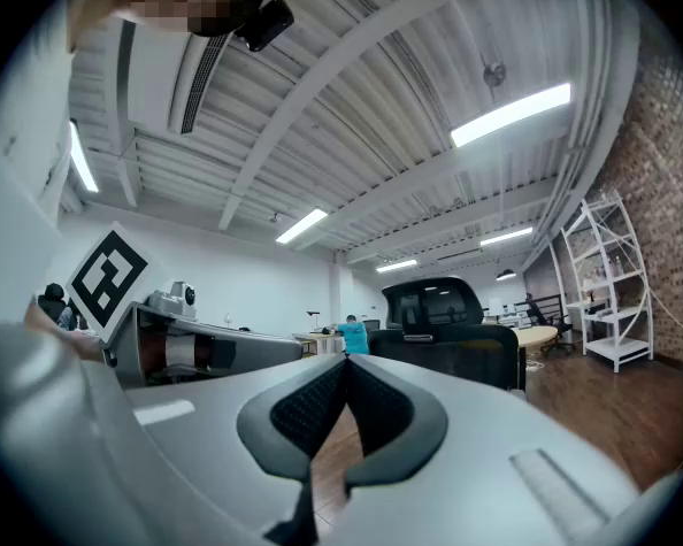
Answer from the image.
From the camera, how far is the chair @ (450, 330)? Answer in feet. Number only.

1.4

what's the real distance the chair @ (450, 330) to the spot at pixel (190, 273)
Answer in feet. Number only.

12.4

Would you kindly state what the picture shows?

The picture shows an office-like room with chairs, tables and shelving, seen through a wide-angle camera above a gripper.

Depth estimate for the spot at pixel (336, 221), please. Answer in feet. Number only.

10.3

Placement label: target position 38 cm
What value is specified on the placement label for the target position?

The placement label specifies a target position of 38 cm.

distance from camera to the spot at pixel (338, 312)? Answer in feet. Number only.

15.2

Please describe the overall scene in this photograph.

The photograph shows a wide, distorted view of an indoor workspace with a white ribbed ceiling, white walls and a brick-patterned wall on the right. A black office chair stands near the centre, with a person in a blue top beyond it and a white shelving unit to the right. Pale gripper parts fill the foreground, and a black-and-white square marker appears on the left.

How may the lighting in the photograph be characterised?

Bright, cool overhead strip lighting.

